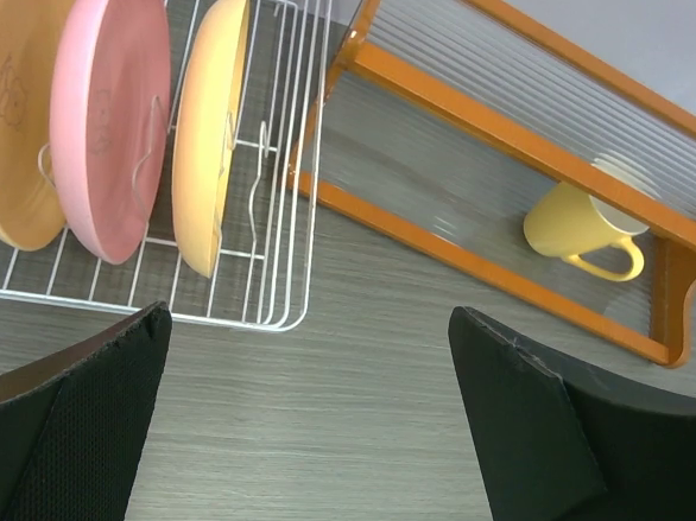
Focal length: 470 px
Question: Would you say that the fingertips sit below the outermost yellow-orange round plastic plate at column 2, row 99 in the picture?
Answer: yes

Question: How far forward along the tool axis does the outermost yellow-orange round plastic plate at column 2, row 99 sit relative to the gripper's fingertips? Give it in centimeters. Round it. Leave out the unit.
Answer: 18

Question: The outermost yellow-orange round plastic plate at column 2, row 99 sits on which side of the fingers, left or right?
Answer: left

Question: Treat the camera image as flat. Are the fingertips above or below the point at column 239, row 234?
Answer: below

